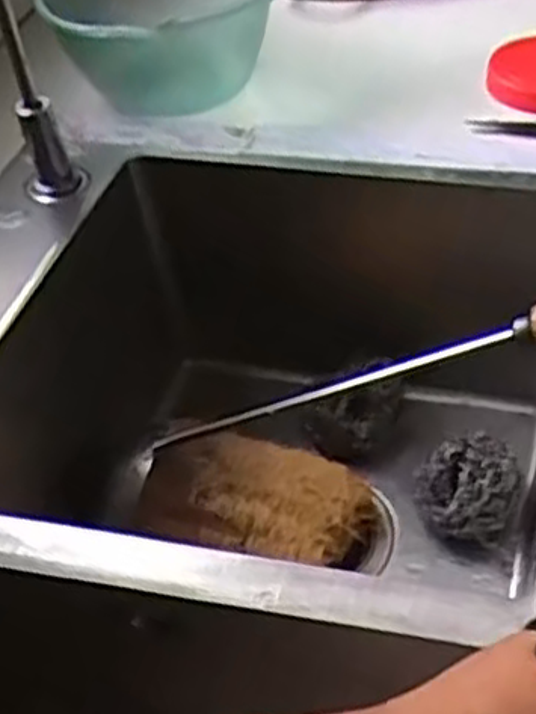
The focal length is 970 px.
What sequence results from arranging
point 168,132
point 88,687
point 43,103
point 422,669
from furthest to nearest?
point 168,132, point 43,103, point 88,687, point 422,669

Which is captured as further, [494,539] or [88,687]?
[494,539]

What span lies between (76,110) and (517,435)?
1.324 ft

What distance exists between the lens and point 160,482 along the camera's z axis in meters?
0.618

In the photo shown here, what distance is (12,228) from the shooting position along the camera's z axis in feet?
2.127

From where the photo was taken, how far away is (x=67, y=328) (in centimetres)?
77.2

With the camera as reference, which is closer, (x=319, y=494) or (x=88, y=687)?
(x=88, y=687)

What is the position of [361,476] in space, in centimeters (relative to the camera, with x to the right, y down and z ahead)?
(6.9, 8.8, 70.0)

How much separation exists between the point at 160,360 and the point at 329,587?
404mm

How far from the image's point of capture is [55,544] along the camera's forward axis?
17.87 inches

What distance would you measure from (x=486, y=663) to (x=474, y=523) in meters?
0.316

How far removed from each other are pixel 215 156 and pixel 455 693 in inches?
17.79

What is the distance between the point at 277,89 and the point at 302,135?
0.073 m

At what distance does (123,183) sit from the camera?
2.326ft

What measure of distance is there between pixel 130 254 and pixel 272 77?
6.74 inches

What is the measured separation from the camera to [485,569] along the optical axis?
63.9cm

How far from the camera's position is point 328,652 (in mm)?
418

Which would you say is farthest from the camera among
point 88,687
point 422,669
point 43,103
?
point 43,103

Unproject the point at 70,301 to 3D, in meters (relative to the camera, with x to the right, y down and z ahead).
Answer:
(-0.148, -0.041, 0.762)

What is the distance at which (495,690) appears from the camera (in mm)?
311

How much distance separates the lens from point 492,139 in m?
0.662

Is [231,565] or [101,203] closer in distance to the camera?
[231,565]

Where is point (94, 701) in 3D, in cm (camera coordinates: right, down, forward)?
(-9.6, 19.3, 54.1)
